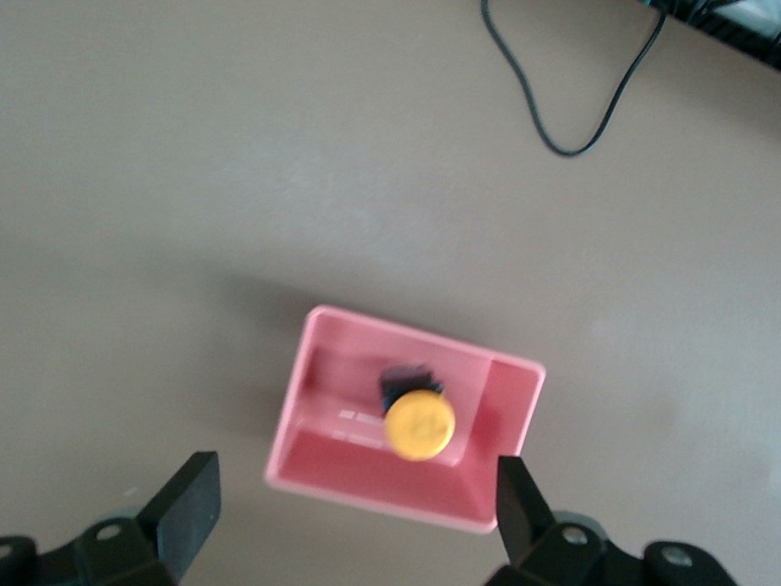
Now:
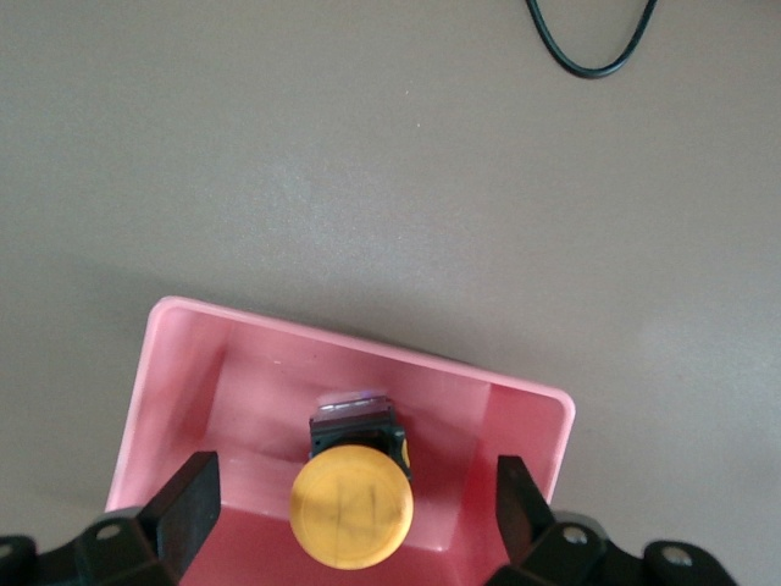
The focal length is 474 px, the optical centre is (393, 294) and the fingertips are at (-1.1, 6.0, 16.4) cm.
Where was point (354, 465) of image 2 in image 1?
[423, 402]
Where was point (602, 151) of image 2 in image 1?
[573, 205]
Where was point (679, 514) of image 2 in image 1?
[608, 445]
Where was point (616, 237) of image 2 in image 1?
[580, 264]
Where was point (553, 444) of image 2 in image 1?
[530, 396]
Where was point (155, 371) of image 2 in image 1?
[309, 350]
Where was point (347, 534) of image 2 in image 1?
[417, 440]
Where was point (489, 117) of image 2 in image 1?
[498, 180]
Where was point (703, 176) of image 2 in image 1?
[639, 224]
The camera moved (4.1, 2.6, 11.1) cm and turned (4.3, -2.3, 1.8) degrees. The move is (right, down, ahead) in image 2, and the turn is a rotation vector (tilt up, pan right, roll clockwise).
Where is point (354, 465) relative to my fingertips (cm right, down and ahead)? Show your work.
Same point in image 1: (423, 402)
Lens distortion: small
Corrected for the turn = (423, 402) rotated by (-4.3, 2.3, -1.8) degrees = (447, 439)
Disparity in x = 447 - 354 = 93 px
Pixels from centre = 447 - 393 = 54 px
Depth = (focal length * move right - pixels from centre * move ahead) / disparity = (474 * 4.1 - 54 * 11.1) / 93 = (1943.4 - 599.4) / 93 = 1344 / 93 = 14.5 cm
Right of the camera = (x - centre x) * depth / focal length = (354 - 393) * 14.5 / 474 = -1.2 cm
Down from the camera = (y - centre y) * depth / focal length = (465 - 294) * 14.5 / 474 = 5.2 cm
From the fingertips = (right, down, depth) - fingertips = (-1.2, 5.2, 14.5) - (-1.1, 6.0, 16.4) = (-0.1, -0.8, -1.9) cm
Between the fingers? yes
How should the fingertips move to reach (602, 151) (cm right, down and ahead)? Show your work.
Same point in image 1: (573, 205)
Lens distortion: small
Corrected for the turn = (573, 205) rotated by (-4.3, 2.3, -1.8) degrees = (590, 234)
Disparity in y = 234 - 151 = 83 px
Pixels from centre = 234 - 294 = -60 px
Depth = (focal length * move down - pixels from centre * move ahead) / disparity = (474 * 2.6 - (-60) * 11.1) / 83 = (1232.4 - (-666)) / 83 = 1898.4 / 83 = 22.9 cm
Right of the camera = (x - centre x) * depth / focal length = (602 - 393) * 22.9 / 474 = 10.1 cm
Down from the camera = (y - centre y) * depth / focal length = (151 - 294) * 22.9 / 474 = -6.9 cm
From the fingertips = (right, down, depth) - fingertips = (10.1, -6.9, 22.9) - (-1.1, 6.0, 16.4) = (11.2, -12.9, 6.5) cm
Between the fingers? no
